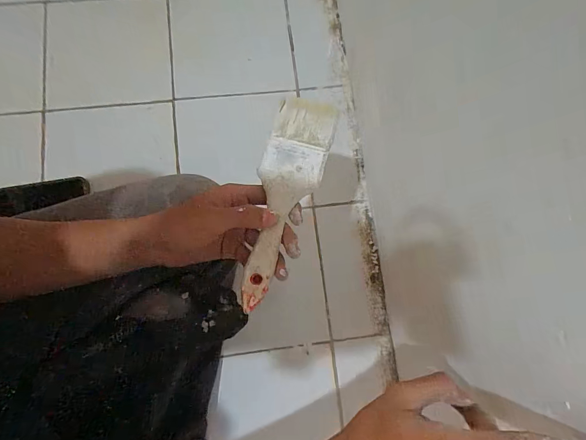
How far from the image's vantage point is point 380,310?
0.480 meters

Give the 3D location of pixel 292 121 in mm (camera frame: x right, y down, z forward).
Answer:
(0, -98, 324)

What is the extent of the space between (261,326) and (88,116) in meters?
0.428

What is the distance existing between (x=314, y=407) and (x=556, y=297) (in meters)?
0.342

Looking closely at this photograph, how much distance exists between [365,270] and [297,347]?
5.94 inches

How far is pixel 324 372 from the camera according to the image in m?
0.460

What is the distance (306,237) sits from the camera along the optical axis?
484mm

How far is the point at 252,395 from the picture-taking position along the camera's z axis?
458 millimetres

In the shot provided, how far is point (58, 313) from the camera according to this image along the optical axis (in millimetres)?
321

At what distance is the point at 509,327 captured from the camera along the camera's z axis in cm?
25.2

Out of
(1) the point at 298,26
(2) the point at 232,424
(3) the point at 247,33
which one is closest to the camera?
(2) the point at 232,424

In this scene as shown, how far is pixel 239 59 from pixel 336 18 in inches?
11.36

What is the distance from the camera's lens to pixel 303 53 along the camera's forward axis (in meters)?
0.600

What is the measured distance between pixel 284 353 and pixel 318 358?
0.159ft

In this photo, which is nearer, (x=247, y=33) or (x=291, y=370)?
(x=291, y=370)

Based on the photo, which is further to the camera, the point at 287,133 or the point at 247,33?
the point at 247,33

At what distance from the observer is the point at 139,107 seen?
51.9 centimetres

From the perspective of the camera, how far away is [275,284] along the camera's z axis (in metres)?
0.483

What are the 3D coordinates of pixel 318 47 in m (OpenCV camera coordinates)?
(0.046, -0.305, 0.579)

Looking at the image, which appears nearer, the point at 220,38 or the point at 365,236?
the point at 365,236

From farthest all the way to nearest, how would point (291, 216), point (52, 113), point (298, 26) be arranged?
point (298, 26)
point (52, 113)
point (291, 216)

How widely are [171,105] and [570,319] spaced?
1.813 feet

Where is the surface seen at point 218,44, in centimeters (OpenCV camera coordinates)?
(-16.9, -40.0, 74.7)
